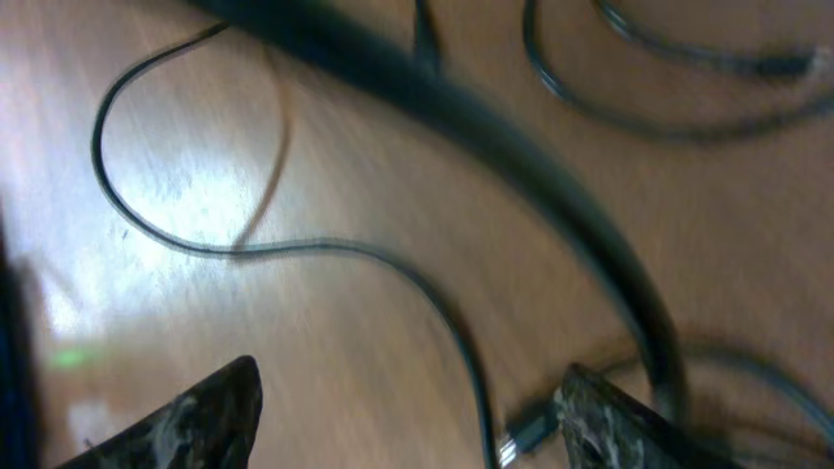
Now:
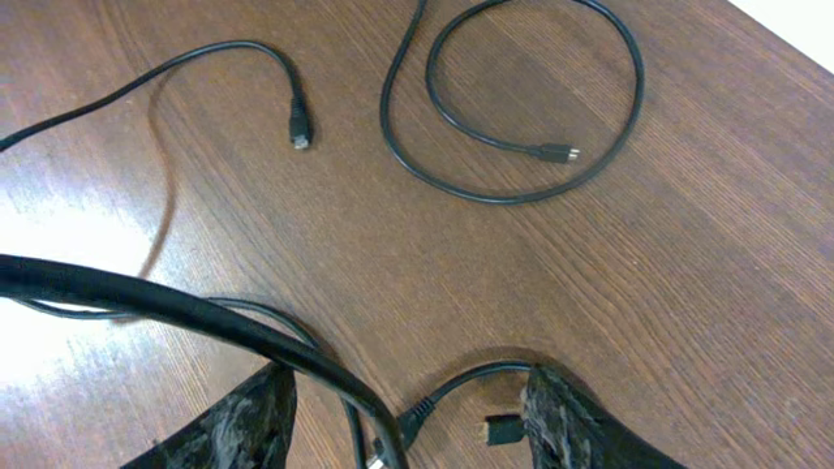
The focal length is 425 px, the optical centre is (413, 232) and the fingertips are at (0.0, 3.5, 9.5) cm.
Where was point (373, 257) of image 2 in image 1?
[511, 207]
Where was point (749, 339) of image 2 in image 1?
out of view
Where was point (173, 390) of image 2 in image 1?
[287, 334]
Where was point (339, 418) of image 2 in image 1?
[464, 390]
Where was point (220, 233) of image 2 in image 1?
[335, 172]
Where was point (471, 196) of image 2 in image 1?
[645, 129]
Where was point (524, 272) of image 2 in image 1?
[719, 232]
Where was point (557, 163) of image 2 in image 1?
[785, 75]
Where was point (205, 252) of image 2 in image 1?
[320, 190]
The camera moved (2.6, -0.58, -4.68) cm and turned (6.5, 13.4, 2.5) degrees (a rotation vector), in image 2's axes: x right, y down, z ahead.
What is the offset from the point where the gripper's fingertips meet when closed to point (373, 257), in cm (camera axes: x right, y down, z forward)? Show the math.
Match in image 1: (511, 207)
Lens distortion: small
With the camera's turn undone = (511, 207) rotated by (-6.5, -13.4, -2.5) degrees = (410, 253)
Shift in x = 410 − 373 = 37 px
Pixels from centre = 410 − 413 = -3 px
Depth = (focal length × move right − pixels from centre × move ahead) ÷ shift = (425 × 2.6 − (-3) × (-4.68)) ÷ 37 = (1105 − 14.04) ÷ 37 = 1090.96 ÷ 37 = 29.5 cm
Right of the camera = (x − centre x) × depth ÷ focal length = (373 − 413) × 29.5 ÷ 425 = -2.8 cm
Down from the camera = (y − centre y) × depth ÷ focal length = (257 − 232) × 29.5 ÷ 425 = 1.7 cm
Offset = (right, down, depth) − fingertips = (-2.8, 1.7, 29.5) − (0.0, 3.5, 9.5) = (-2.8, -1.8, 20.0) cm
Is that point where the fingertips would close? no
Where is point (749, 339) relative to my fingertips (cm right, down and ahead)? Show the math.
Match in image 1: out of view, so can't triangulate
Depth by eye ≈ 25.6 cm
Right of the camera ≈ 20.6 cm
Down from the camera ≈ 6.5 cm
Offset = (right, down, depth) − fingertips = (20.6, 6.5, 25.6) − (0.0, 3.5, 9.5) = (20.6, 3.0, 16.1) cm
Is that point where the fingertips would close? no
